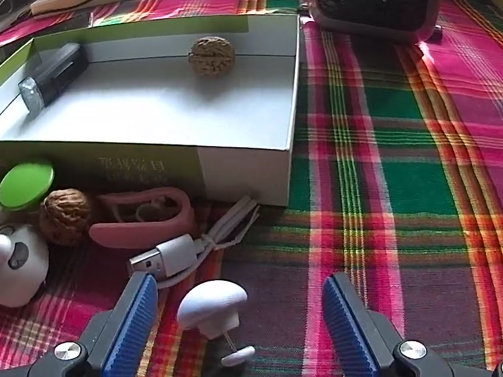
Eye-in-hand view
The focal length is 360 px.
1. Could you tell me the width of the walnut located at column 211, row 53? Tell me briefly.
Close to 31 mm.
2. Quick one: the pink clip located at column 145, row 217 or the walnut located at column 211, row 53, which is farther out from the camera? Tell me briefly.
The walnut.
